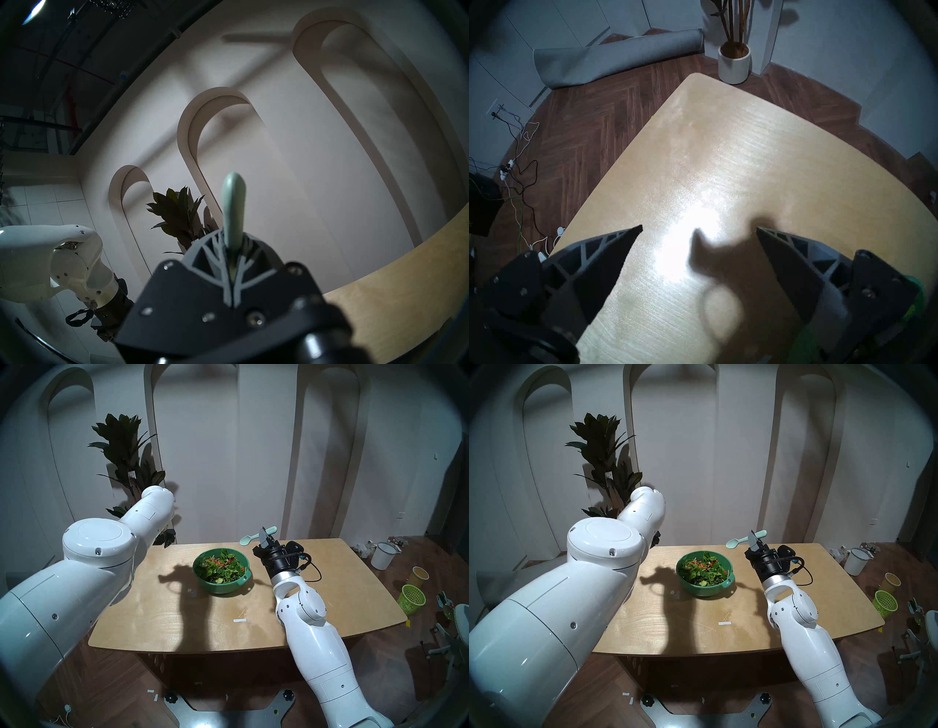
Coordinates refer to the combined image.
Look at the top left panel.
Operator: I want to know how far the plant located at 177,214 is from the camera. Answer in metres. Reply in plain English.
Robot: Looking through the camera, the plant located at 177,214 is about 1.42 metres away.
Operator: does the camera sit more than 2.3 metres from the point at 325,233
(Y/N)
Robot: N
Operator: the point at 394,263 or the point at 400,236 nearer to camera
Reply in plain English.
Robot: Of the point at 394,263 and the point at 400,236, the lower depth value goes to the point at 394,263.
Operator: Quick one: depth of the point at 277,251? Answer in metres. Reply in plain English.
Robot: In camera coordinates, the point at 277,251 has a depth of 1.58 metres.
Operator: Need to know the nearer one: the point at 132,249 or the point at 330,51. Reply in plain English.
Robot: Between the point at 132,249 and the point at 330,51, the one that comes first in depth is the point at 330,51.
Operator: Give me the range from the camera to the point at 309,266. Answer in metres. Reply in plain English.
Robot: From where the picture was taken, the point at 309,266 is about 1.47 metres away.
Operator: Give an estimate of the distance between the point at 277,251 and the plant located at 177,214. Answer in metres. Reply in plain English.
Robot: In the real scene, the point at 277,251 and the plant located at 177,214 are separated by 0.94 metres, point to point.
